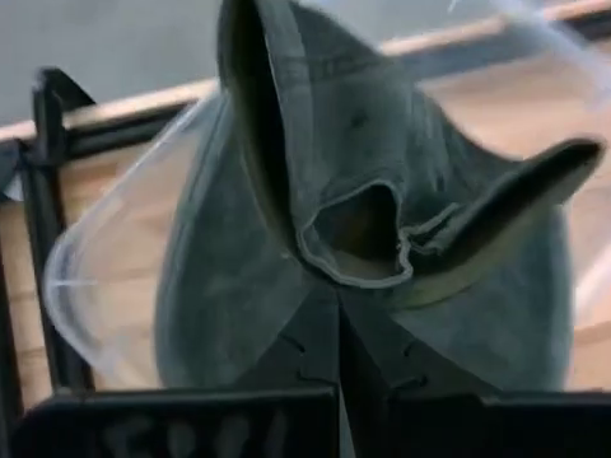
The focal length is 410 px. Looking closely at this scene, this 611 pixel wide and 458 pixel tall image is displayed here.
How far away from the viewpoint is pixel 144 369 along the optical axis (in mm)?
311

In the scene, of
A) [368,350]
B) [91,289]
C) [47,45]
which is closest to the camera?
[368,350]

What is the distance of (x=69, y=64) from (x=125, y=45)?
0.596ft

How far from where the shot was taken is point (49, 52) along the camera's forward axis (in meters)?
1.265

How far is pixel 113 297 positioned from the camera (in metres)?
0.322

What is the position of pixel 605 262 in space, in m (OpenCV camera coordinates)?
(0.240, 0.027, 0.329)

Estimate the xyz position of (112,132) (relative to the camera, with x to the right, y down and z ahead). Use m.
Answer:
(-0.158, -0.078, 0.335)

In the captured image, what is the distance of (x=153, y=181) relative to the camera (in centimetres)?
33.7

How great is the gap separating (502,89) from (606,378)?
9.66 inches

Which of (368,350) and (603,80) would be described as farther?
(603,80)

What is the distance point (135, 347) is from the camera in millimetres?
315

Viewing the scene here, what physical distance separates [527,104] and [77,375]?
418 millimetres

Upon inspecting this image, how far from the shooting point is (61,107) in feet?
1.065

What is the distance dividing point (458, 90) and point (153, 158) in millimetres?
262

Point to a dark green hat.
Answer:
[363,191]

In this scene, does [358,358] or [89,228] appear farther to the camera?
[89,228]

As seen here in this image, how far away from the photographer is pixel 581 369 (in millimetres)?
316

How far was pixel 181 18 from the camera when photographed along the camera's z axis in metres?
1.277
